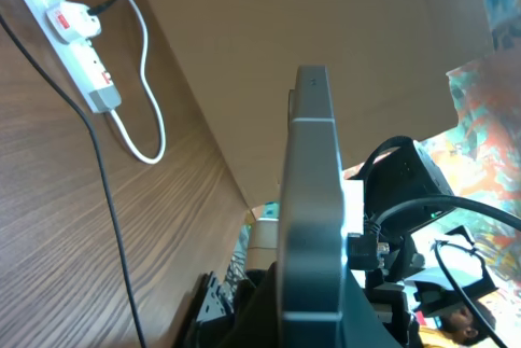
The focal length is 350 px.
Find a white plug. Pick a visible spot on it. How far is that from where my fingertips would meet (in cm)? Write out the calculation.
Where the fingertips would meet: pixel (305, 278), depth: about 9.5 cm
White plug: pixel (74, 24), depth: about 46.0 cm
Forward = object depth - fingertip depth = 46.0 - 9.5 = 36.5 cm
Right of the fingertips: about -31.1 cm
Down from the fingertips: about -20.8 cm
Distance = sqrt(forward^2 + right^2 + down^2) = sqrt(36.5^2 + (-31.1)^2 + (-20.8)^2) = 52.3 cm
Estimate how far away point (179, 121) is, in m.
0.784
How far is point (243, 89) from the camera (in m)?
0.930
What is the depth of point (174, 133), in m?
0.745
